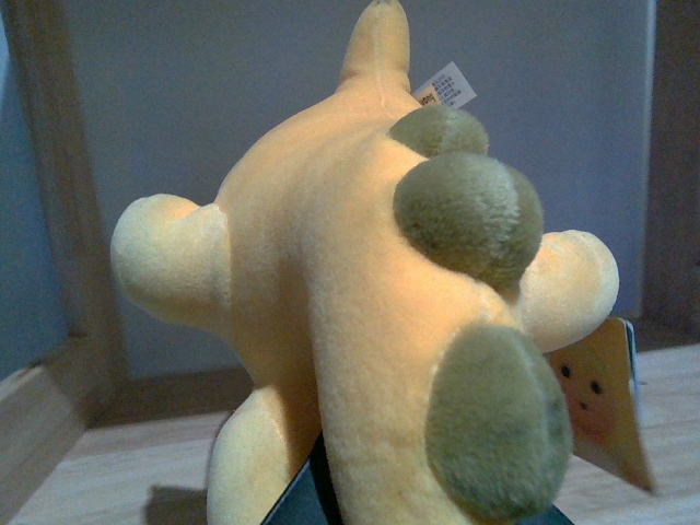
Which is the more distant of pixel (639,51) and pixel (160,433)?
pixel (639,51)
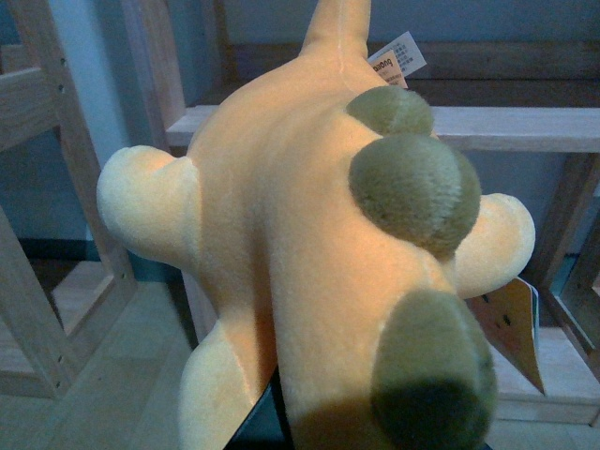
Which is the more distant of pixel (308,246) and pixel (67,280)?
pixel (67,280)
